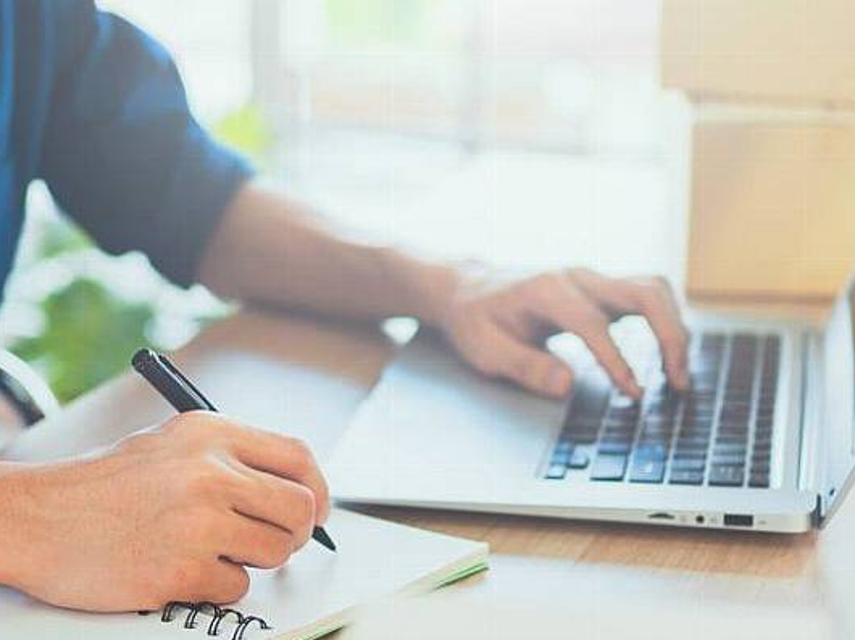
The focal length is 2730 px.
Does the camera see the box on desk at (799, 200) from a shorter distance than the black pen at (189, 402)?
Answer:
nope
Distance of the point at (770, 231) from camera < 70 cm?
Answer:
nope
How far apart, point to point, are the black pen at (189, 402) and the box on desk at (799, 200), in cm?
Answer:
48.6 cm
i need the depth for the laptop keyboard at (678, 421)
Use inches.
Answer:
52.0 in
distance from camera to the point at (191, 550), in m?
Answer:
1.095 m
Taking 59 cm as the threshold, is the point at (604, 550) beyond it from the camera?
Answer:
yep
